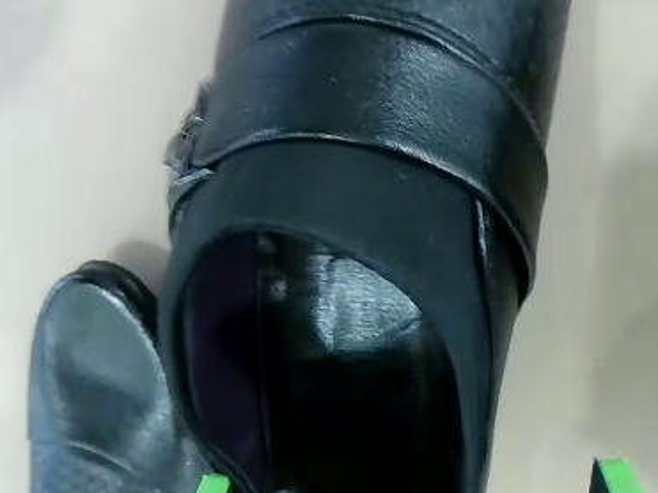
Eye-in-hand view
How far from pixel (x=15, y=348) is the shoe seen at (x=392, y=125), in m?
Approx. 0.228 metres.

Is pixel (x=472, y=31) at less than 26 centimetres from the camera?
Yes.

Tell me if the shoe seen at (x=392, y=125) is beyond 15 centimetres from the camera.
No.

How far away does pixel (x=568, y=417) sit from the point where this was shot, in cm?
Approx. 19.1 centimetres.

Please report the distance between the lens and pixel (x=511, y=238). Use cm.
Approx. 10.8 centimetres.

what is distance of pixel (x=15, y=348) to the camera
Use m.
Approx. 0.258 metres.

